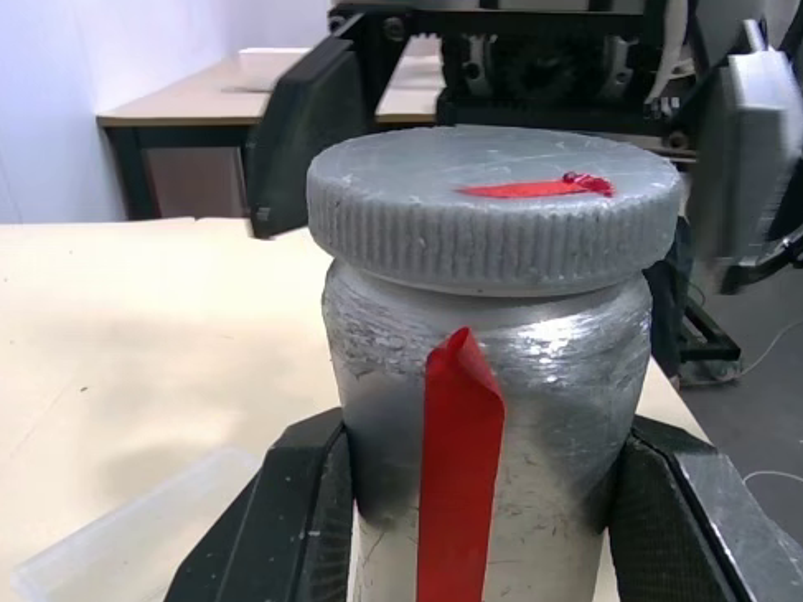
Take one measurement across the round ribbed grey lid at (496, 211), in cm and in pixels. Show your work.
Actual size ~ 4.3 cm
Edge pixels: (309, 211), (678, 211)
Size in the image = 678 - 309 = 369 px
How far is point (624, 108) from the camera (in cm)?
15.8
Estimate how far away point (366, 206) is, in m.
0.070
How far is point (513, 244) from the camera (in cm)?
6.6
